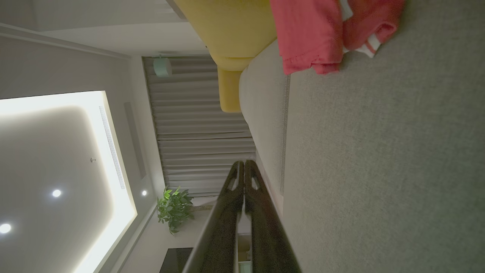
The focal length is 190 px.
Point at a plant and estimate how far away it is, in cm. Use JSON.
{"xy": [174, 205], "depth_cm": 335.4}
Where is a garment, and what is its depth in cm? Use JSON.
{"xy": [326, 27], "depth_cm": 13.4}
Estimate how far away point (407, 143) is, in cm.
11.7
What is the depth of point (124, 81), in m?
3.147
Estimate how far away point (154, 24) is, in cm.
153.6
